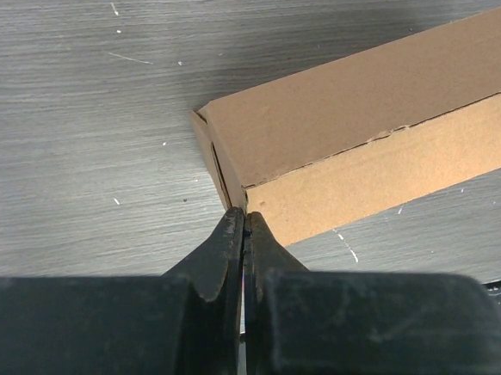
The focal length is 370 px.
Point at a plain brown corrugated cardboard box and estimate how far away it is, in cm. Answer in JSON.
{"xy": [378, 127], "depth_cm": 16.2}
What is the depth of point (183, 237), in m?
0.367
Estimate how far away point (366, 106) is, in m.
0.166
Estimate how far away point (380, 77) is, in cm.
17.2
